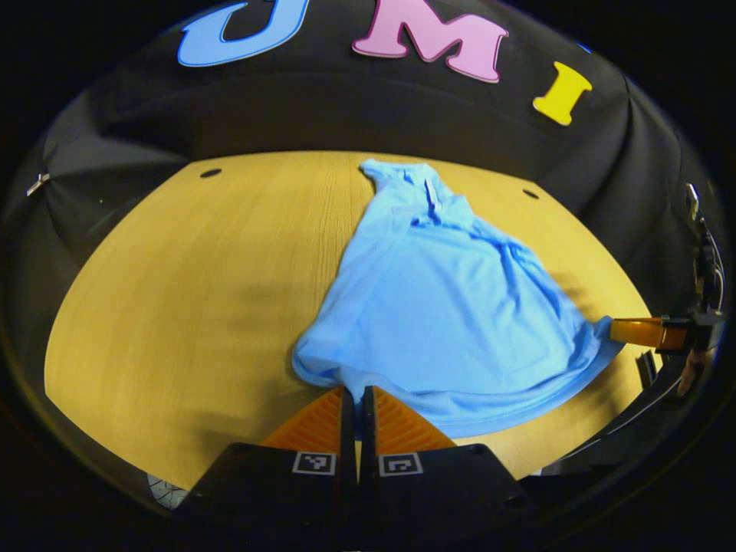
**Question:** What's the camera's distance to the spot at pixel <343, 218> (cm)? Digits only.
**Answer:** 32.1

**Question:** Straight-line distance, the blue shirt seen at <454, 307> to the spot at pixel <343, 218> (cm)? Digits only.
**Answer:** 19.5

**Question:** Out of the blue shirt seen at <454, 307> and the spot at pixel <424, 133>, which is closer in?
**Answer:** blue shirt seen at <454, 307>

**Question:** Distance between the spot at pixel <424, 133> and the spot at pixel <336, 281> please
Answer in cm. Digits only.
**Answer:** 52.6

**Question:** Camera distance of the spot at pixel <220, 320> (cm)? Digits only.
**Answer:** 18.8

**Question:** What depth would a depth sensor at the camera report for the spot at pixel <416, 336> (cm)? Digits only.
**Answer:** 19.5

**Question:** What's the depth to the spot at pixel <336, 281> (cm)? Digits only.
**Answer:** 22.5

